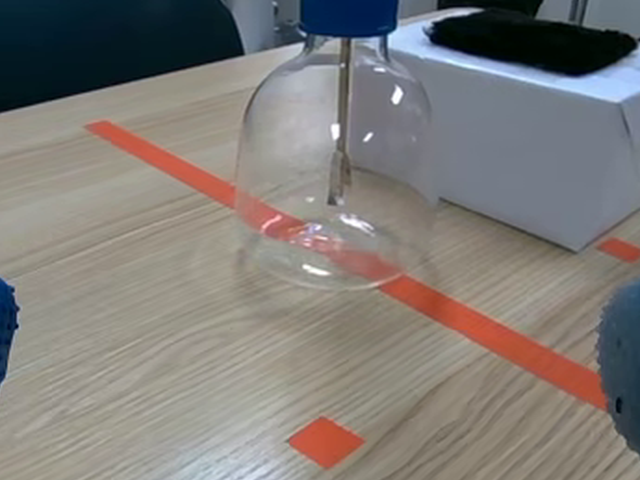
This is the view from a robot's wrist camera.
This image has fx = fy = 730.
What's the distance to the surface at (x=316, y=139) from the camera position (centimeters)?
30.7
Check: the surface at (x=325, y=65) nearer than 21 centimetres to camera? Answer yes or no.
No.
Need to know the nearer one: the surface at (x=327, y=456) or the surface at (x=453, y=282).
surface at (x=327, y=456)
